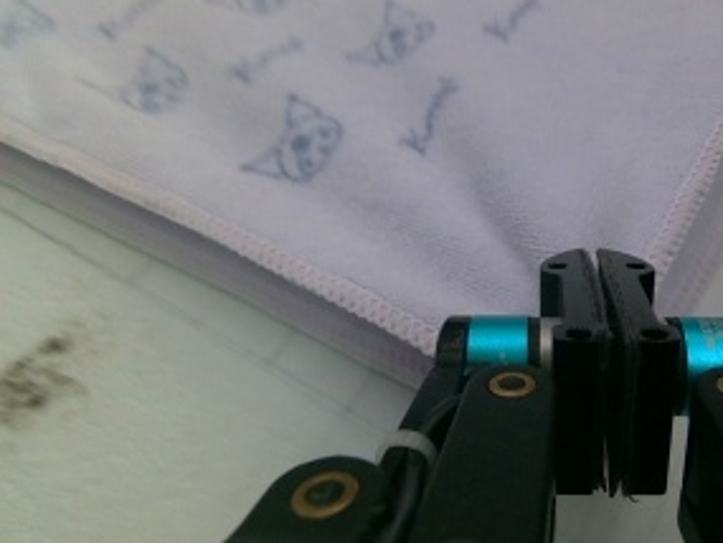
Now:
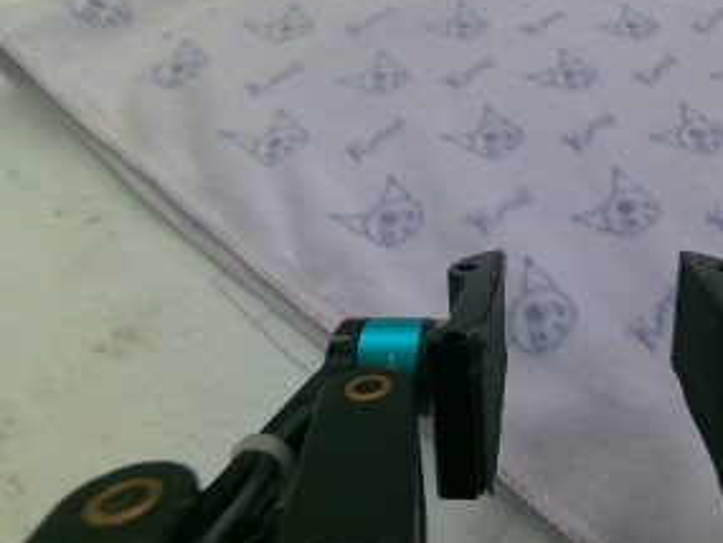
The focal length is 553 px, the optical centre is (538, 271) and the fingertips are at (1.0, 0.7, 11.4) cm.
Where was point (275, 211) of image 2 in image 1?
[21, 90]
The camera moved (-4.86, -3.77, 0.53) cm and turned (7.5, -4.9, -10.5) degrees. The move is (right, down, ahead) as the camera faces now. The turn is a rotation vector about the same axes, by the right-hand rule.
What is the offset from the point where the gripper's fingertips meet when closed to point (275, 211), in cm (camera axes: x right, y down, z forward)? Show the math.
In image 1: (21, 90)
Lens distortion: small
Without the rotation = (21, 90) rotated by (-7.5, 4.9, 10.5) degrees = (151, 100)
Parallax in x = 151 - 275 = -124 px
Pixels from centre = 151 - 538 = -387 px
Depth = (focal length × move right - pixels from centre × move ahead) / parallax = (553 × (-4.86) - (-387) × 0.53) / (-124) = (-2687.58 - (-205.11)) / (-124) = -2482.47 / (-124) = 20.0 cm
Right of the camera = (x - centre x) × depth / focal length = (275 - 538) × 20.0 / 553 = -9.5 cm
Down from the camera = (y - centre y) × depth / focal length = (211 - 271) × 20.0 / 553 = -2.2 cm
From the fingertips = (right, down, depth) - fingertips = (-9.5, -2.2, 20.0) - (1.0, 0.7, 11.4) = (-10.5, -2.9, 8.6) cm
Between the fingers? no
